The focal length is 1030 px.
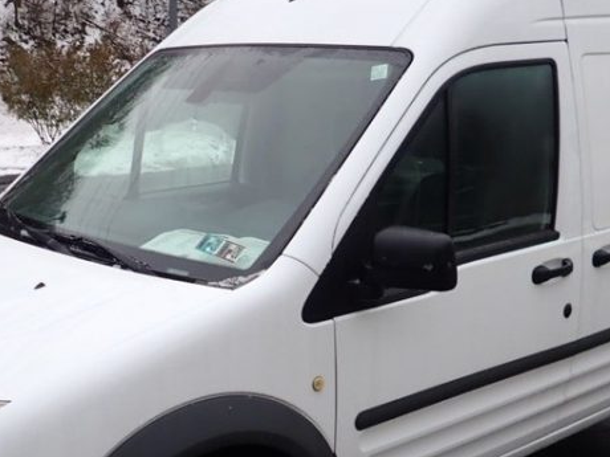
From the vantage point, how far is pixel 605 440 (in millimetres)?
4958

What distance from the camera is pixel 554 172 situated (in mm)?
3653

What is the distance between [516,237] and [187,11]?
33752 mm

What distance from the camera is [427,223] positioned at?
321cm

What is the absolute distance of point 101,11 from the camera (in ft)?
108

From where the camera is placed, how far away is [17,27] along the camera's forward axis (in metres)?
29.4

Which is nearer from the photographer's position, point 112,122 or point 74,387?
point 74,387

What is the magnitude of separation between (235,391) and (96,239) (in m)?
0.80

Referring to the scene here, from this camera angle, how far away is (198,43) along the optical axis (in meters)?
3.88

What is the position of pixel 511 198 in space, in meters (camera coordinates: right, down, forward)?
(0.69, -0.10, 3.51)

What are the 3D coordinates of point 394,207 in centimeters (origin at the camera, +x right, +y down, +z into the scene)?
(27, -6, 310)

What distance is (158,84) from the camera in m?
3.87

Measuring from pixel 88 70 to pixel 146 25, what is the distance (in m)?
16.9

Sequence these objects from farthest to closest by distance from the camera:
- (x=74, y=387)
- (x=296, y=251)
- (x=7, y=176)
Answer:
(x=7, y=176) → (x=296, y=251) → (x=74, y=387)

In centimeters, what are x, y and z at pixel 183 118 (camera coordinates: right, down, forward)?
(-43, -39, 367)

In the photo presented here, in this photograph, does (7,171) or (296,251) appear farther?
(7,171)

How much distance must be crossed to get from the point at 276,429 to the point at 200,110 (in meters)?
1.34

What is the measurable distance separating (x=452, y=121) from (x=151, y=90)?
1.19 m

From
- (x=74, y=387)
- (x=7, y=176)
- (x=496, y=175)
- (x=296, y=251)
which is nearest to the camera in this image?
(x=74, y=387)

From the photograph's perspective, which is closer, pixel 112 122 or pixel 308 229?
pixel 308 229

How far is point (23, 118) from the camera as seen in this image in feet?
58.7

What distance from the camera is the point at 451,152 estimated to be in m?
3.29

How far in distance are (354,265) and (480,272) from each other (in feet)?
1.85
